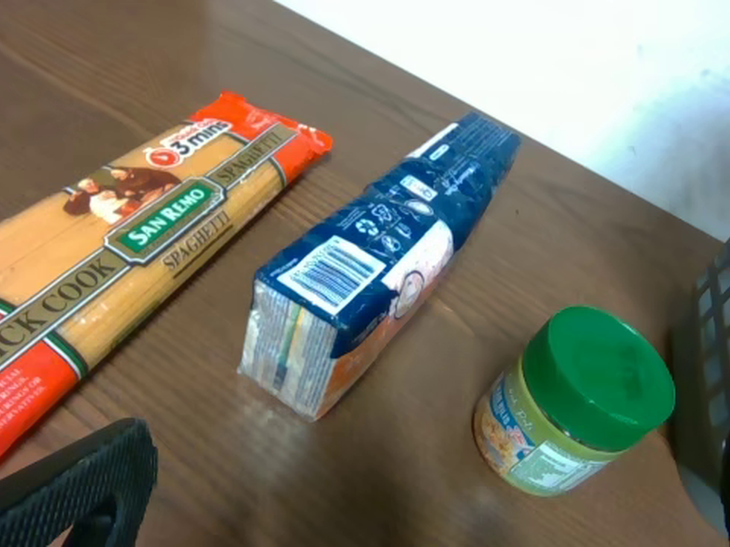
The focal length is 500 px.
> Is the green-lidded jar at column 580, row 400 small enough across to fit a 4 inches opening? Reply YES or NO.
YES
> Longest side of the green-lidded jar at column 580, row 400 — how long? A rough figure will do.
Along its longest axis, the green-lidded jar at column 580, row 400 measures 4 inches.
